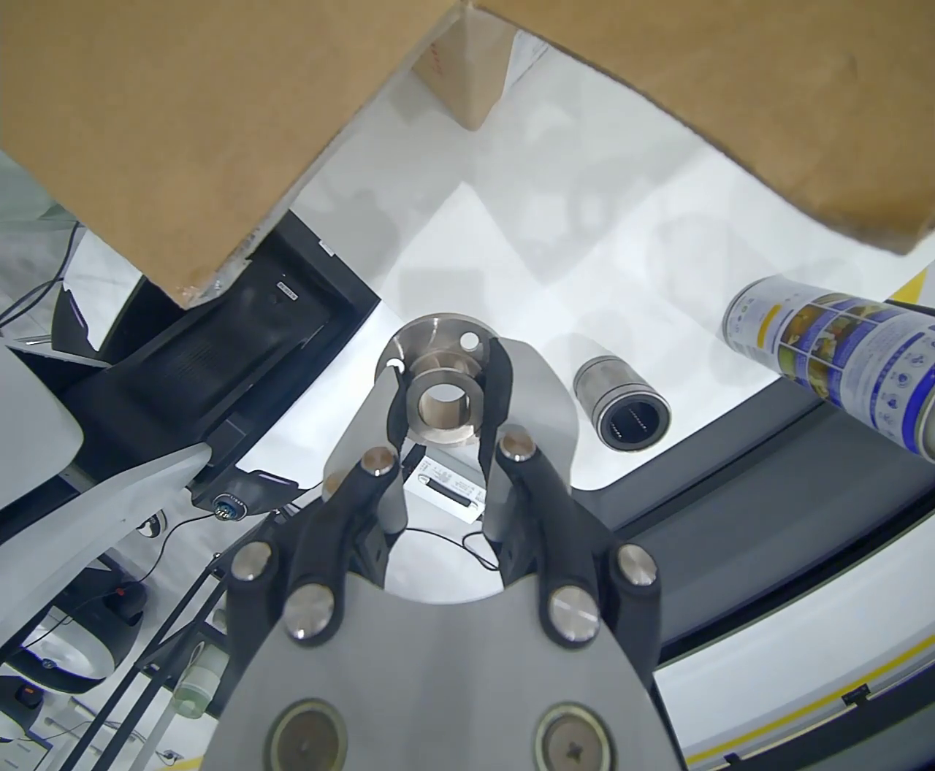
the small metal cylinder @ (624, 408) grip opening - 2.0 inches
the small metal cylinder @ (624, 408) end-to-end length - 3.2 inches
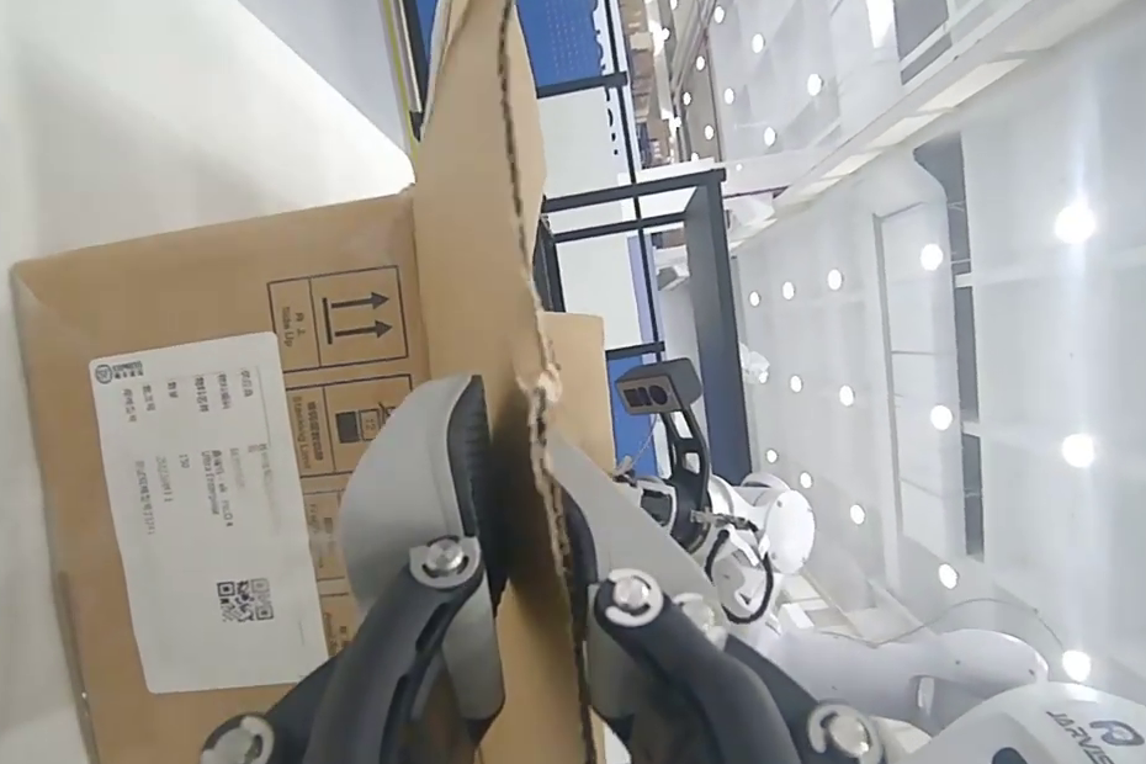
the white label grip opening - 2.8 inches
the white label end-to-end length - 5.0 inches
